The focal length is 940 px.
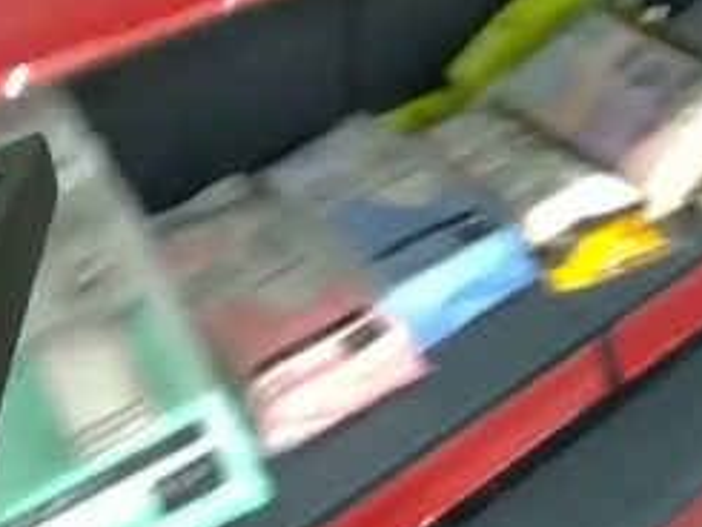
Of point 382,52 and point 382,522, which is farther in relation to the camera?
point 382,52

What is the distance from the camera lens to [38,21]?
234 mm

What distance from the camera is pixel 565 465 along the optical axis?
102.8cm

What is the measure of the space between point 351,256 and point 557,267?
0.155 meters

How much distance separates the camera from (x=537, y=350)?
65.2 centimetres

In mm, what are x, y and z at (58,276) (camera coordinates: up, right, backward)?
(-8, -169, -546)

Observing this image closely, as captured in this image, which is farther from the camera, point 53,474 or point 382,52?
point 382,52

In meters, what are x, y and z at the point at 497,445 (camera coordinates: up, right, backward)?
(-0.120, 0.096, -0.633)

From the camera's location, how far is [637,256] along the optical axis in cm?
70.4

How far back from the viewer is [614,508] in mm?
1002

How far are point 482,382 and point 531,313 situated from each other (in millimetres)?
68

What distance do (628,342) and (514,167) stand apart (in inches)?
6.02

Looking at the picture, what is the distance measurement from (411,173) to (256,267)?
14.2 cm

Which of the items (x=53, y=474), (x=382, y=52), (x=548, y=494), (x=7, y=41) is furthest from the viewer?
(x=548, y=494)

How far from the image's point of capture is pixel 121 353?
54.5cm

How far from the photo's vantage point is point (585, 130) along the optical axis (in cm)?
74.1

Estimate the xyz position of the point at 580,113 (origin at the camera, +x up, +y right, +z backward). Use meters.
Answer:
(0.120, 0.183, -0.748)

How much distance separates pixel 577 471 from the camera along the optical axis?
102.5 centimetres

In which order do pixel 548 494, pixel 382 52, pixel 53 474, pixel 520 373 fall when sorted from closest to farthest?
1. pixel 53 474
2. pixel 520 373
3. pixel 382 52
4. pixel 548 494

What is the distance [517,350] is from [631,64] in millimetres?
263

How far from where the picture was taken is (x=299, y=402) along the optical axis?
0.584 metres

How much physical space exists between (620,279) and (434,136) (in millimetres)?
185
